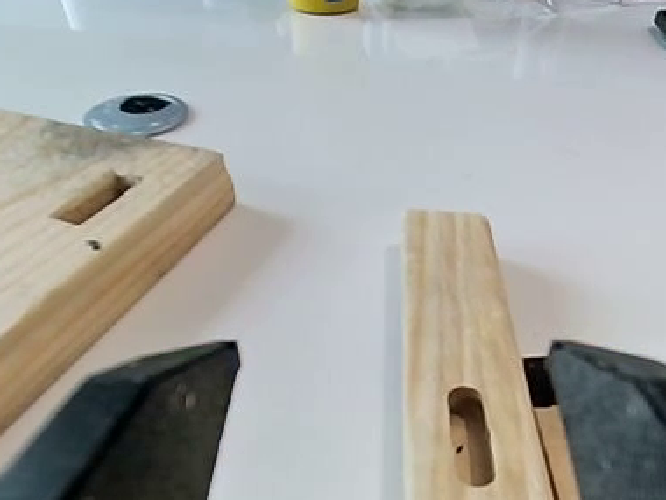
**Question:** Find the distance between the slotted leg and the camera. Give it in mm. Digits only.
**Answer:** 125

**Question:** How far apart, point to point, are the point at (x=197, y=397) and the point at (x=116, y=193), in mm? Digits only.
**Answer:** 170

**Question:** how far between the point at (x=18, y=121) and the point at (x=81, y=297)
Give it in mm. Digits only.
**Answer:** 140

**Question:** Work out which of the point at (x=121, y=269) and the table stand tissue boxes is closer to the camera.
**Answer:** not in view

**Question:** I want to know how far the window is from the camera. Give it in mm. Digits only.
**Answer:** no window visible

